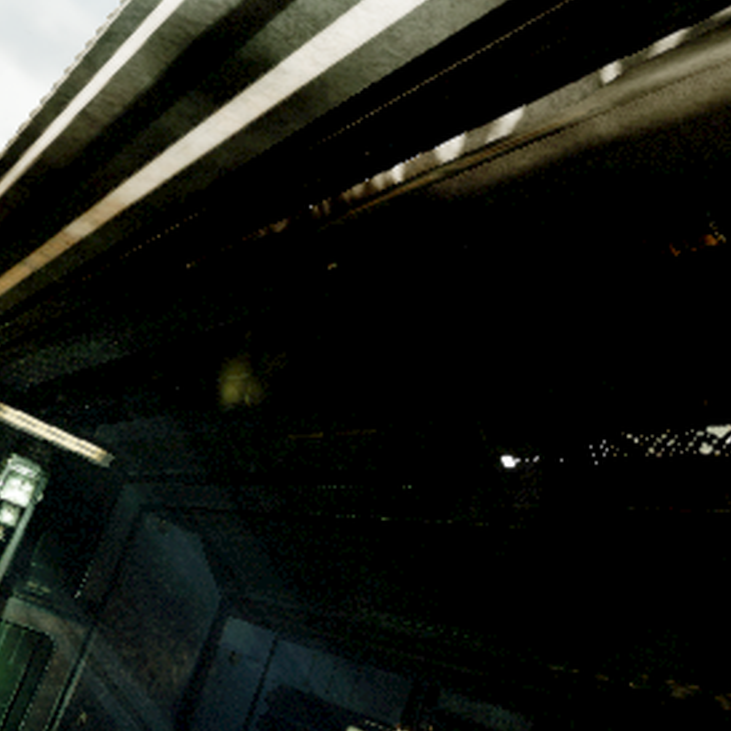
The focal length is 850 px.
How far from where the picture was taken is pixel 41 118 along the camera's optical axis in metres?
2.85

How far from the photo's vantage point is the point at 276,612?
10915mm

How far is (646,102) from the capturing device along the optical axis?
283cm

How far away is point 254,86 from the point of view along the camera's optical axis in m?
2.33

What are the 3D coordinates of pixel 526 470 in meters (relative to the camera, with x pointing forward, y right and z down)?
(5.68, 1.07, 0.73)

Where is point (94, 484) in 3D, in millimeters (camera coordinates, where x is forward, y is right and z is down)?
(11306, -3634, 1635)

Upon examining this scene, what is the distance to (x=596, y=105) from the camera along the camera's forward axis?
2789 millimetres

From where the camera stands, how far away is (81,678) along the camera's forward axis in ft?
35.6

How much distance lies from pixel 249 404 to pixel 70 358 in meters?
2.31

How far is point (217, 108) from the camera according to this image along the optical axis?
247cm

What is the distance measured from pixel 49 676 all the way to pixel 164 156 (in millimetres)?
9726

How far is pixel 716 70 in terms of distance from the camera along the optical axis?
2627mm

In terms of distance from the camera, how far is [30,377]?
413 inches

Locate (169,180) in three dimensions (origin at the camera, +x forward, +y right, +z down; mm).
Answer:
(2941, -668, -614)
